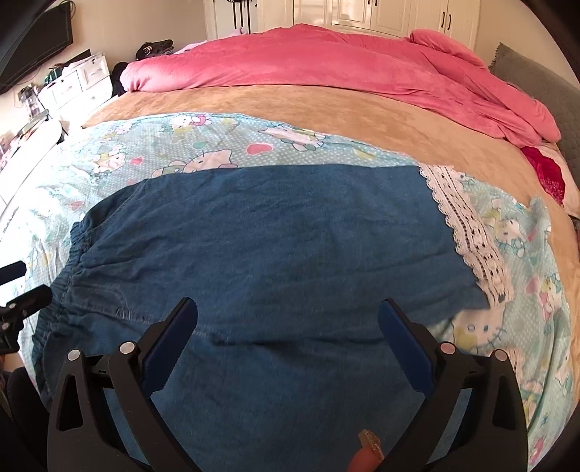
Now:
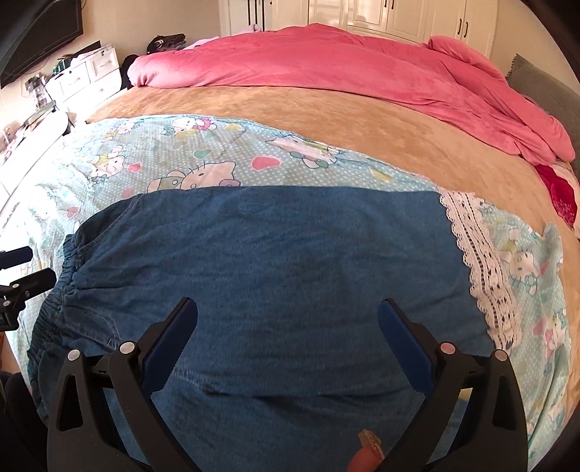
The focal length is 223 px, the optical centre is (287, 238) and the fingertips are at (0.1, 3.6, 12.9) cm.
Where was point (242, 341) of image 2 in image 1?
[245, 292]
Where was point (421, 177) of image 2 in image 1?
[402, 154]
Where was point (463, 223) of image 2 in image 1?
[443, 191]
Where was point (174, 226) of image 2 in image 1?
[179, 202]
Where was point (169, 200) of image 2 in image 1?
[174, 182]
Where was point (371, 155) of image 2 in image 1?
[354, 138]
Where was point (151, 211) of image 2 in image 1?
[157, 192]
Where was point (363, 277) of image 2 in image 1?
[352, 237]
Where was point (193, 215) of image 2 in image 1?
[196, 193]
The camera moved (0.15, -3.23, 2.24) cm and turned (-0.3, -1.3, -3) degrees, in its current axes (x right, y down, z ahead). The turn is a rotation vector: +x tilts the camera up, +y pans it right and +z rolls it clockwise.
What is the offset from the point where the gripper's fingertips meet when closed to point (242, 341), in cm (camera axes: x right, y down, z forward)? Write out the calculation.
Same point in image 1: (245, 292)
Lens distortion: too large to triangulate
Estimated depth ≈ 13.7 cm
Right of the camera ≈ -3.1 cm
Down from the camera ≈ 7.0 cm
From the fingertips = (right, down, depth) − fingertips = (-3.1, 7.0, 13.7) − (0.1, 3.6, 12.9) = (-3.2, 3.4, 0.8) cm
Would closing now pinch that exact spot? no
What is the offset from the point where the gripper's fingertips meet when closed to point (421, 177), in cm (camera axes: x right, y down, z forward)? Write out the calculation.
Same point in image 1: (402, 154)
Lens distortion: too large to triangulate
Estimated depth ≈ 24.6 cm
Right of the camera ≈ 17.5 cm
Down from the camera ≈ -8.0 cm
From the fingertips = (right, down, depth) − fingertips = (17.5, -8.0, 24.6) − (0.1, 3.6, 12.9) = (17.4, -11.6, 11.7) cm
Would closing now pinch that exact spot? no
